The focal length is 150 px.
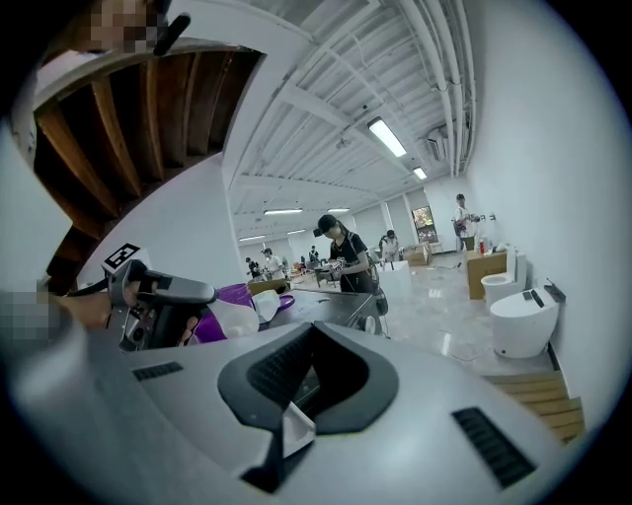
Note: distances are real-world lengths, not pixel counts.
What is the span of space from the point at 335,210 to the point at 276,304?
443.4 centimetres

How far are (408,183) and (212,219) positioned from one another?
5.192m

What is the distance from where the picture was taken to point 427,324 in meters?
1.620

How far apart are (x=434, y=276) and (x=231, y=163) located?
4458 millimetres

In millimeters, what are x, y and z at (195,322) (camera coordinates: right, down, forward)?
(-170, 100, 161)

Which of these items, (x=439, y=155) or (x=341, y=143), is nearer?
(x=341, y=143)

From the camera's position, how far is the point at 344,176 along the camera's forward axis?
3.392 meters

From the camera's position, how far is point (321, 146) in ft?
6.902

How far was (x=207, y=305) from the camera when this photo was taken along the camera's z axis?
16.9 cm

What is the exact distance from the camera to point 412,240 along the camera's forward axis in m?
4.376

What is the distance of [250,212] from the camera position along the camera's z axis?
390.8 cm

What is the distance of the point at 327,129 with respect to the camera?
1.751 m

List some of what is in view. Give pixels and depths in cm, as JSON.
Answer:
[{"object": "bowl", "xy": [237, 320], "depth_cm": 16.2}]

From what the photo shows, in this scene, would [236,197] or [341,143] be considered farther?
[236,197]

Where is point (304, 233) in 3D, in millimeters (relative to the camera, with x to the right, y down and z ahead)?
(-393, -556, 4646)

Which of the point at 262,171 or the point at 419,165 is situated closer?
the point at 262,171

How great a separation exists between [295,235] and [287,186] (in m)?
2.008

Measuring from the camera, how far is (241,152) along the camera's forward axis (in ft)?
4.820
